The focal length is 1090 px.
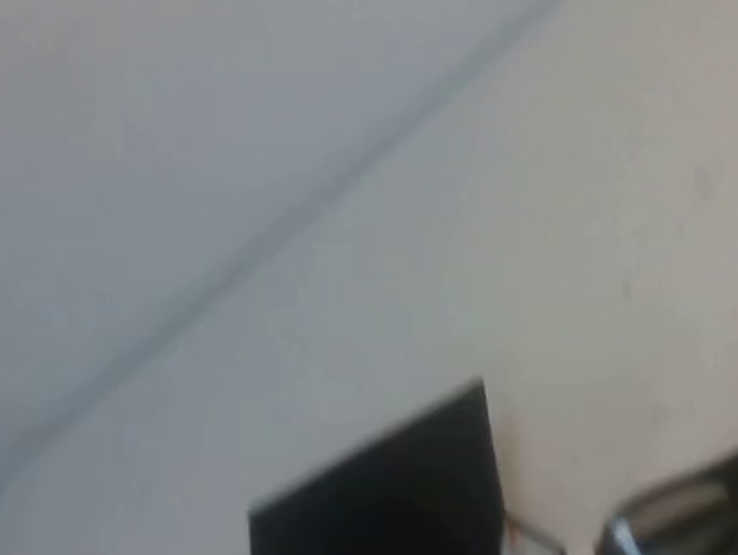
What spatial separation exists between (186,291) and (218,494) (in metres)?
0.217

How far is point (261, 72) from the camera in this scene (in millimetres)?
734

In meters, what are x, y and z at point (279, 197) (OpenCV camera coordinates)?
(-0.066, -0.059, 0.818)

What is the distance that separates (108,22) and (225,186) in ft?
0.485

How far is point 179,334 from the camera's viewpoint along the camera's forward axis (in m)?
0.953

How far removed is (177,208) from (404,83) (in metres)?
0.207

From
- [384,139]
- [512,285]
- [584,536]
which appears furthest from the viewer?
[384,139]

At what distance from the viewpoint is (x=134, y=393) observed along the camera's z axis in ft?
3.241

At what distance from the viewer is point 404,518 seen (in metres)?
0.474

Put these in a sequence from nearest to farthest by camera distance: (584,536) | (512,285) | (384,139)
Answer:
1. (584,536)
2. (512,285)
3. (384,139)

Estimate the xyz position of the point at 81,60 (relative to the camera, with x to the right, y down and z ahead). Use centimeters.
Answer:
(-18.7, -14.0, 73.7)

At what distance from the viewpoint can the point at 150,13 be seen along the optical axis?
708 mm

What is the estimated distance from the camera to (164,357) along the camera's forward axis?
97.1cm

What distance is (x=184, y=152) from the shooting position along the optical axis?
790 millimetres

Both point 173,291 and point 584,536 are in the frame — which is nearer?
point 584,536

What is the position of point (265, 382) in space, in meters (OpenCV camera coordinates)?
(-0.073, 0.075, 0.771)

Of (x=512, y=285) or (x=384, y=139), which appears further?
(x=384, y=139)

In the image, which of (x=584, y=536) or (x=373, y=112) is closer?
(x=584, y=536)

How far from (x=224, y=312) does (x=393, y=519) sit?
457mm

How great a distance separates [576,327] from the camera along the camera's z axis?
520 millimetres

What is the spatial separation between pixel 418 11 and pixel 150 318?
1.239 ft

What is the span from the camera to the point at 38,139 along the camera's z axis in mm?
788

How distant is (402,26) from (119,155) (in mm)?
230
